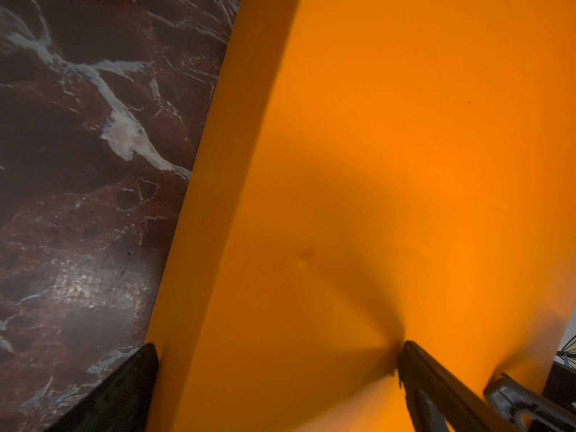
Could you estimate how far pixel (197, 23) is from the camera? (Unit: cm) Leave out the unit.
14.3
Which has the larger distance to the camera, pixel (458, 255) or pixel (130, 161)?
pixel (130, 161)
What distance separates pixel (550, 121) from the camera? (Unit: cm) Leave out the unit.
11.5
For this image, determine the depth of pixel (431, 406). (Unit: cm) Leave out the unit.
8.3
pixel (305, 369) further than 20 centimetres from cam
nope
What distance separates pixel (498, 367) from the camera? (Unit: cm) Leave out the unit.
14.8
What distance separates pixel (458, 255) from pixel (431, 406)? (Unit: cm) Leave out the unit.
5.5
